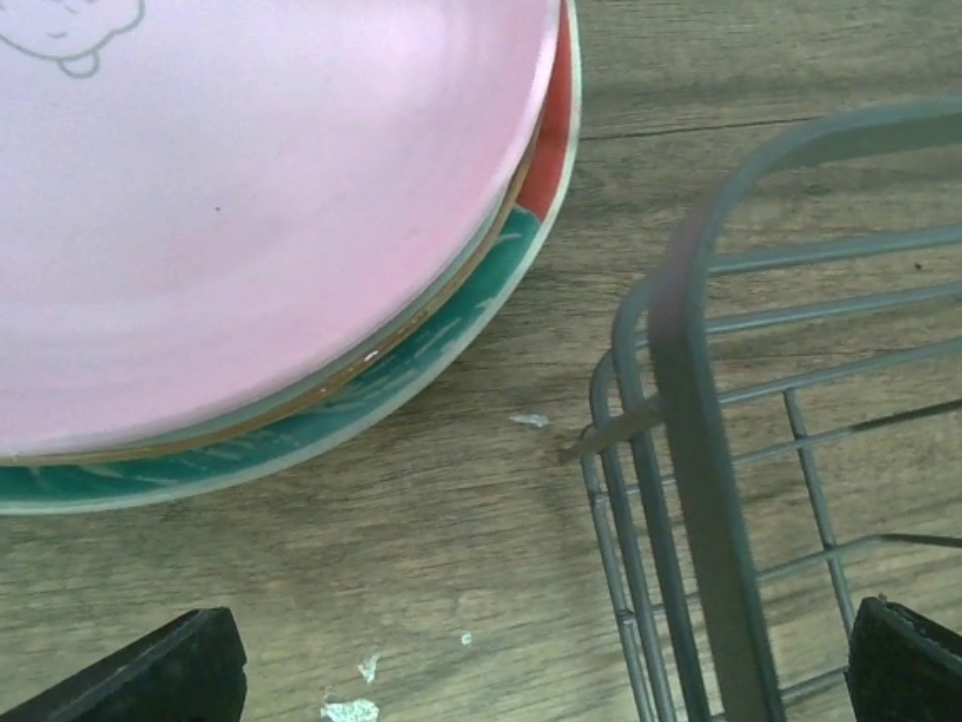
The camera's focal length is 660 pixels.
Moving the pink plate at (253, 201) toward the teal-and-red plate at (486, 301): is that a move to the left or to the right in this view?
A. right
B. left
A. right
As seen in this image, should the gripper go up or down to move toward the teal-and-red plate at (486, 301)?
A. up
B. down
A. up
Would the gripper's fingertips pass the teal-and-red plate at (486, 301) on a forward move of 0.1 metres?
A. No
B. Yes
B. Yes
